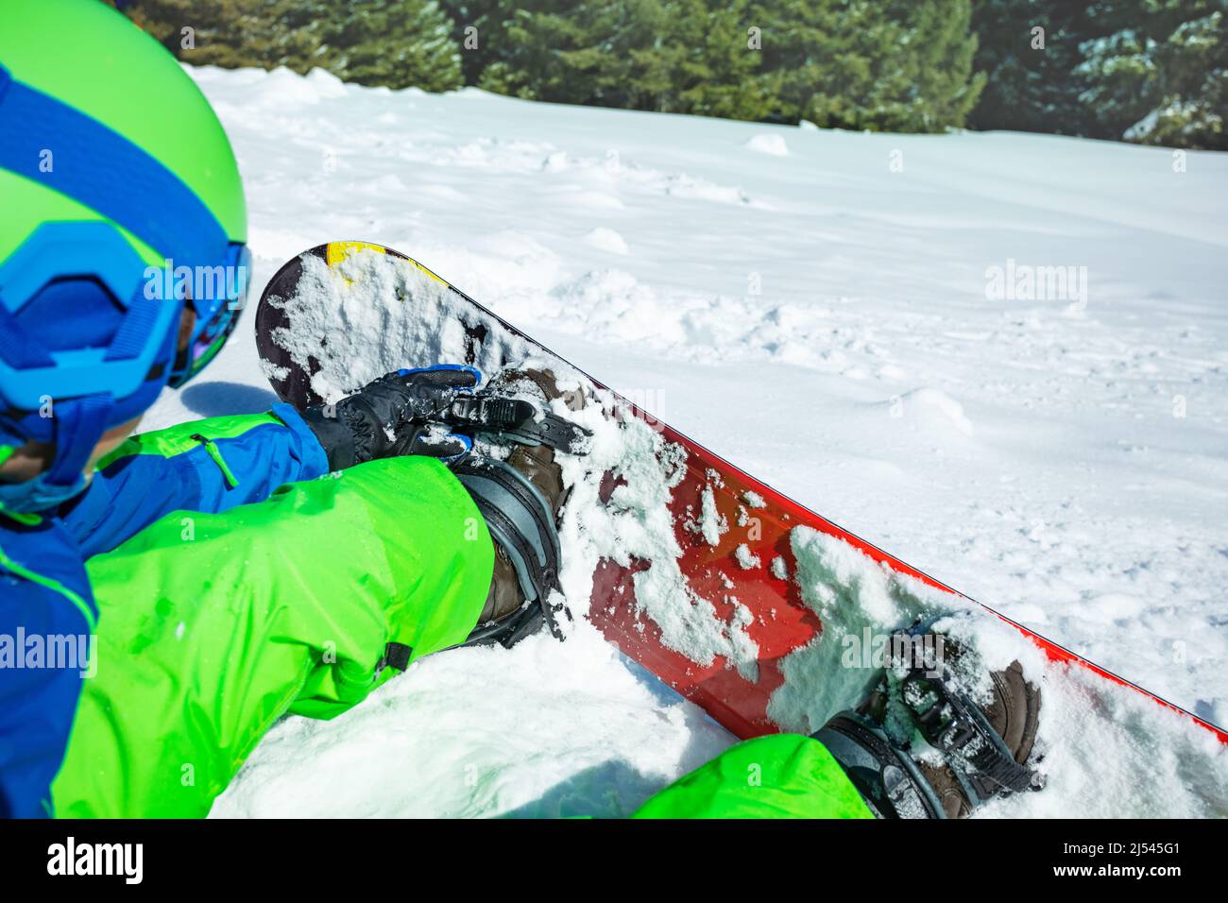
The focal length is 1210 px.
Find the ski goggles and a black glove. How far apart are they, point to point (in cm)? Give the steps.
Ski goggles: at (213, 314), depth ~ 65.7 cm
Black glove: at (394, 417), depth ~ 103.9 cm
Offset in the image plane ~ 5.3 cm
Depth offset = 103.9 - 65.7 = 38.2 cm
Straight-line distance = sqrt(offset in the image plane**2 + depth offset**2) = sqrt(5.3**2 + 38.2**2) = 38.6 cm
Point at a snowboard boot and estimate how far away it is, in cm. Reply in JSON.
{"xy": [520, 522], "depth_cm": 92.0}
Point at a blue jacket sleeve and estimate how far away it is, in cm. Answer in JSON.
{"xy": [195, 473], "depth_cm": 87.3}
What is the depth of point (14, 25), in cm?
59.4
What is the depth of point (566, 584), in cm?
98.8
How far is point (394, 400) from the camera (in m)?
1.047
